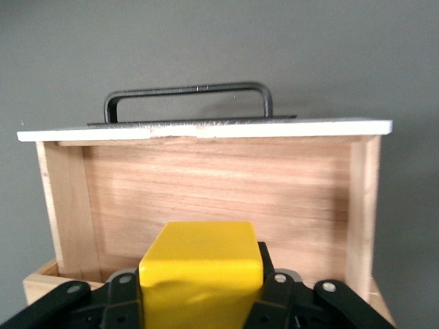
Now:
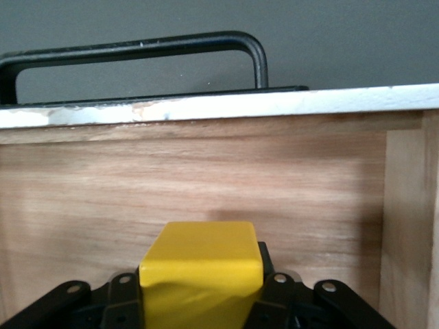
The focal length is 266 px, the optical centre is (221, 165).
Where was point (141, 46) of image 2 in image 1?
[197, 89]
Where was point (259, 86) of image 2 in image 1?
[267, 114]
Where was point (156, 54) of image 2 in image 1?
[205, 93]
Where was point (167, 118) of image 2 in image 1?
[215, 135]
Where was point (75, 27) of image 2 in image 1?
[135, 54]
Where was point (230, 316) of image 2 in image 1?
moved
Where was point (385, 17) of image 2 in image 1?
[370, 48]
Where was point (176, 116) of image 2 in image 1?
[220, 135]
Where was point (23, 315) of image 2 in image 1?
on the gripper
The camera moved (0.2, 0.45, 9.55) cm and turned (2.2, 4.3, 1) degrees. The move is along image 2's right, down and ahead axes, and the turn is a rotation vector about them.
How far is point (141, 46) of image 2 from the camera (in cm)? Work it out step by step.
In image 1: (197, 89)
Lens distortion: small
Corrected for the turn = (197, 89) rotated by (-2.2, -4.3, -1) degrees = (176, 100)
Disparity in y = 100 - 46 = 54 px
Pixels from centre = 100 - 165 = -65 px
Depth = (focal length × move down - pixels from centre × move ahead) / disparity = (266 × 0.45 - (-65) × 9.55) / 54 = (119.7 - (-620.75)) / 54 = 740.45 / 54 = 13.7 cm
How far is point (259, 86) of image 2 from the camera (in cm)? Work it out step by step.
In image 1: (267, 114)
Lens distortion: small
Corrected for the turn = (267, 114) rotated by (-2.2, -4.3, -1) degrees = (246, 124)
Disparity in y = 124 - 86 = 38 px
Pixels from centre = 124 - 165 = -41 px
Depth = (focal length × move down - pixels from centre × move ahead) / disparity = (266 × 0.45 - (-41) × 9.55) / 38 = (119.7 - (-391.55)) / 38 = 511.25 / 38 = 13.5 cm
